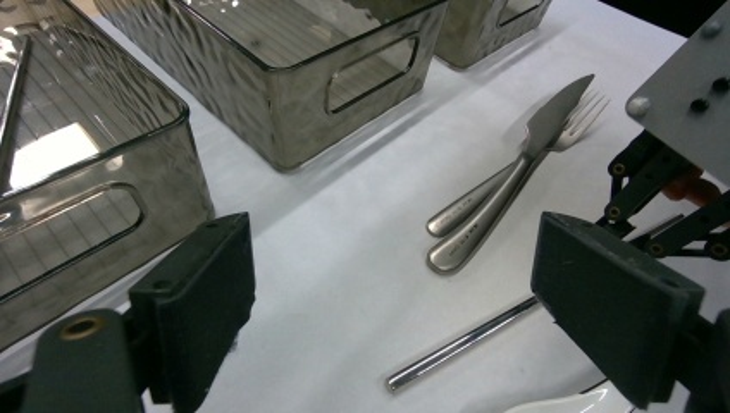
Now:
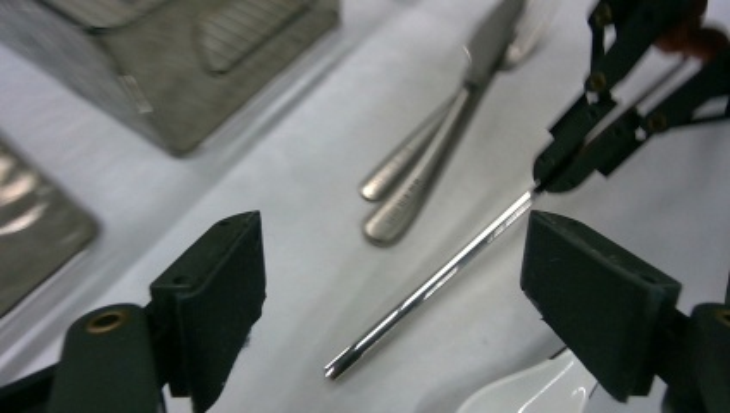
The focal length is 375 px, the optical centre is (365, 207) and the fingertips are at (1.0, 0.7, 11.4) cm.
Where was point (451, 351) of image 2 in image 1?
[494, 376]
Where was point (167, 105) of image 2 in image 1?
[288, 130]
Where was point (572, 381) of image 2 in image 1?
out of view
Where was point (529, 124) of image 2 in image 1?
[572, 196]
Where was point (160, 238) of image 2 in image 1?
[259, 233]
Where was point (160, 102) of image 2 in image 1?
[285, 127]
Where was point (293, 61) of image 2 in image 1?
[383, 113]
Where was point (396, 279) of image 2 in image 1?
[452, 304]
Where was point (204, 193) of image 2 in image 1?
[298, 204]
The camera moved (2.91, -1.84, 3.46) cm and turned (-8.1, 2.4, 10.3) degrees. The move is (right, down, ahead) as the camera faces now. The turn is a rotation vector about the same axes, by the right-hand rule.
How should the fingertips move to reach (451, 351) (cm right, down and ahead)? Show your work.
Match in image 1: (494, 376)
Lens distortion: small
Corrected for the turn = (494, 376) rotated by (8.1, -2.4, -10.3) degrees = (493, 292)
Shift in y = 292 - 351 = -59 px
Pixels from centre = 292 - 207 = 85 px
Depth = (focal length × move down - pixels from centre × move ahead) / shift = (375 × (-1.84) - 85 × 3.46) / (-59) = (-690 - 294.1) / (-59) = -984.1 / (-59) = 16.7 cm
Right of the camera = (x - centre x) × depth / focal length = (451 - 365) × 16.7 / 375 = 3.8 cm
Down from the camera = (y - centre y) × depth / focal length = (351 - 207) × 16.7 / 375 = 6.4 cm
From the fingertips = (right, down, depth) - fingertips = (3.8, 6.4, 16.7) - (1.0, 0.7, 11.4) = (2.8, 5.7, 5.3) cm
Between the fingers? no
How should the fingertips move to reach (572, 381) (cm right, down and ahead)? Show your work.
Match in image 1: out of view, so can't triangulate
Depth by eye ≈ 14.5 cm
Right of the camera = (x - centre x) × depth / focal length = (572 - 365) × 14.5 / 375 = 8.0 cm
Down from the camera = (y - centre y) × depth / focal length = (381 - 207) × 14.5 / 375 = 6.7 cm
From the fingertips = (right, down, depth) - fingertips = (8.0, 6.7, 14.5) - (1.0, 0.7, 11.4) = (7.0, 6.0, 3.1) cm
Between the fingers? no
